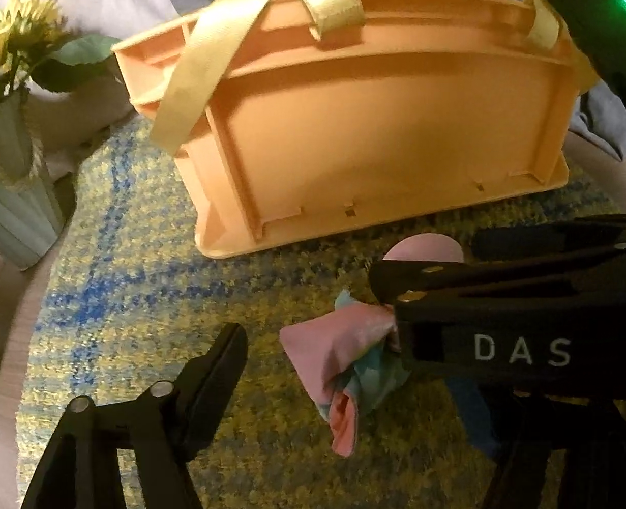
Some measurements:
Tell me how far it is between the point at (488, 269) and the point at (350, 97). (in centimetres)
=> Around 10.1 centimetres
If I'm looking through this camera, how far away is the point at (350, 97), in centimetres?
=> Around 13.2 centimetres
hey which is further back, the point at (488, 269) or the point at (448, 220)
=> The point at (448, 220)
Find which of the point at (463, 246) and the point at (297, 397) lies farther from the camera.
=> The point at (463, 246)
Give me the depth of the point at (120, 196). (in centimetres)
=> Around 26.4 centimetres
